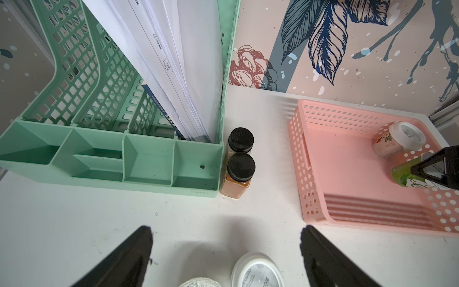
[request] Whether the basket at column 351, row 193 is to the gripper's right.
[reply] yes
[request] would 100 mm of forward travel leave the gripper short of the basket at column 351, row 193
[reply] yes
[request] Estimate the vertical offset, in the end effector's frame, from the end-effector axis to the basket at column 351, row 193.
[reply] down: 179 mm
